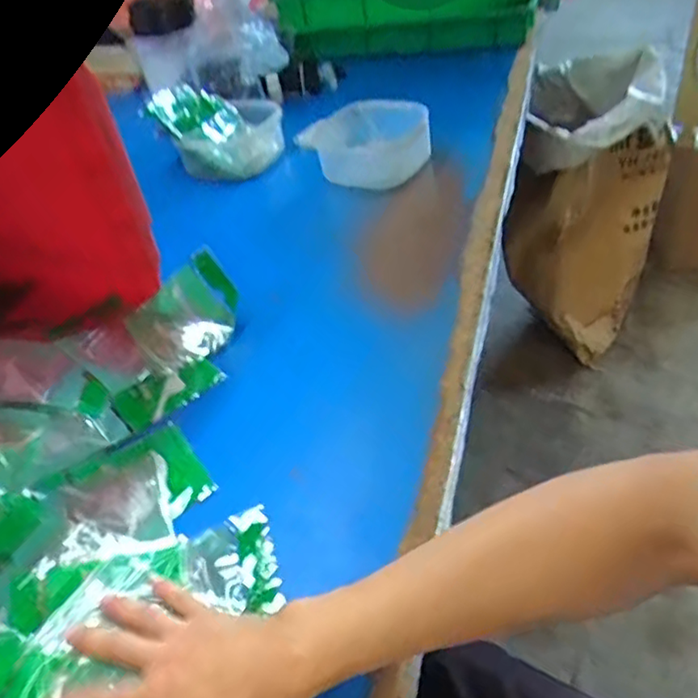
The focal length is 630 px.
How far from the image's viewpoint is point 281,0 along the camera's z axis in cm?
142.5

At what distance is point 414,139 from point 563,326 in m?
0.89

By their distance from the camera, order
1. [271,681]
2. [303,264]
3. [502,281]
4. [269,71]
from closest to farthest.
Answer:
1. [271,681]
2. [303,264]
3. [269,71]
4. [502,281]

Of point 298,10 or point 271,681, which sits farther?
point 298,10

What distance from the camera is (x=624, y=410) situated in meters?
1.59

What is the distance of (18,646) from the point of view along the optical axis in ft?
1.49

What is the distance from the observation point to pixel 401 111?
3.523 feet

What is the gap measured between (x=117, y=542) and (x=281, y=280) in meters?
0.40

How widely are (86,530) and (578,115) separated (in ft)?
7.09

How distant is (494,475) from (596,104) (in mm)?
1335

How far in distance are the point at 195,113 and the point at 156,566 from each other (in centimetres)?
83.6

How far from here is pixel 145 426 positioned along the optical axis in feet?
2.09

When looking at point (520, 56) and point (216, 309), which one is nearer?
point (216, 309)

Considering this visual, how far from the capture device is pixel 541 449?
150.8cm

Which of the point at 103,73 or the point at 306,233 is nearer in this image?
the point at 306,233

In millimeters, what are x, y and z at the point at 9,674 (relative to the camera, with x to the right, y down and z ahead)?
(-239, 229, 440)

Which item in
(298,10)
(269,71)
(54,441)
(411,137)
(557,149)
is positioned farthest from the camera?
(557,149)

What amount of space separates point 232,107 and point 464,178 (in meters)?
0.44

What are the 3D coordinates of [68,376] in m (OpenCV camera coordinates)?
(-0.289, 0.028, 0.644)

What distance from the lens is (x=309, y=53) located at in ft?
4.70

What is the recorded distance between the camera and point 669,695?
3.421 feet

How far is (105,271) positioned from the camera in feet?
2.49

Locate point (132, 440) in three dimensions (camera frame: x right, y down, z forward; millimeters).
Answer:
(-212, 90, 614)
